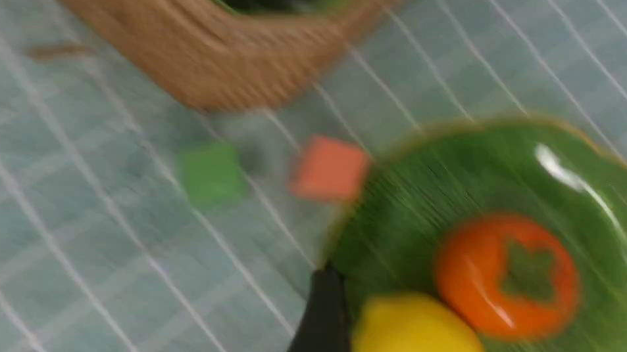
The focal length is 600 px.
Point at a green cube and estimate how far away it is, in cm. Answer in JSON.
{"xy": [211, 173], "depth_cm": 36.7}
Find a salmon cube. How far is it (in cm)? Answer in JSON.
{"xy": [331, 168], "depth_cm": 37.9}
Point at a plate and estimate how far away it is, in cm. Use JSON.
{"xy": [588, 186], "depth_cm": 41.3}
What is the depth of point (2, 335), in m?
0.361
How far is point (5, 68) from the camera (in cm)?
40.5
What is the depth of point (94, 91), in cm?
40.9
